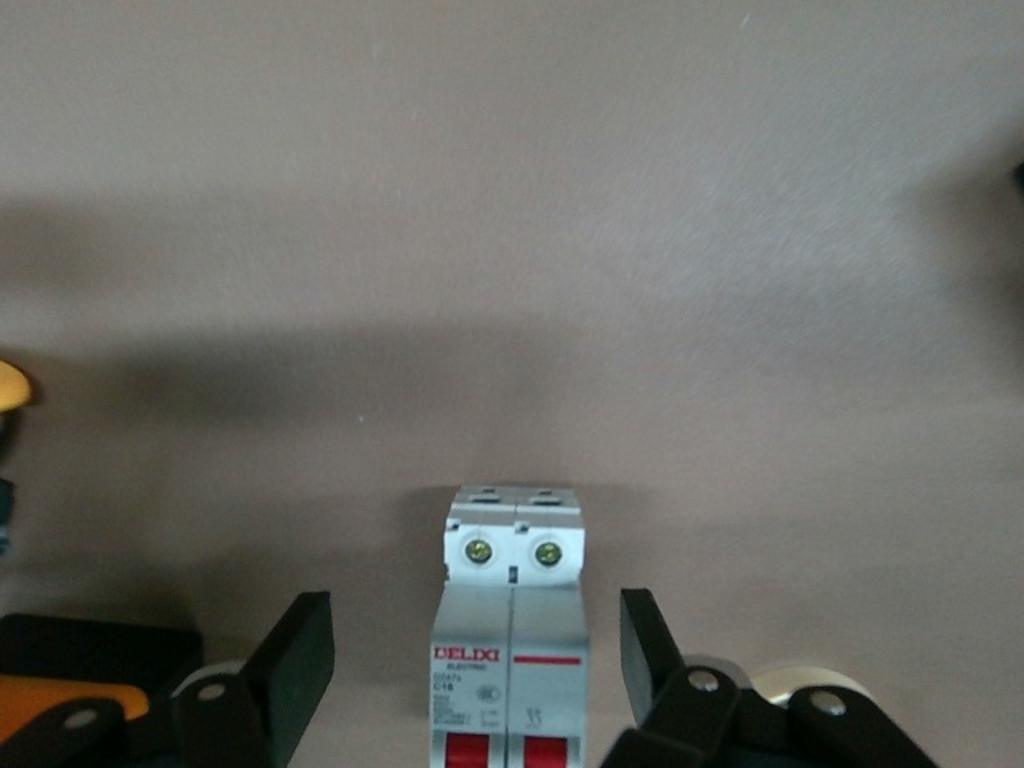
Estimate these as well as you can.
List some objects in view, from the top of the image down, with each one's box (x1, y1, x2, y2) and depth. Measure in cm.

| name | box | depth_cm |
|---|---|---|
| yellow object | [0, 360, 30, 413] | 18.8 |
| white circuit breaker | [430, 486, 589, 768] | 13.7 |

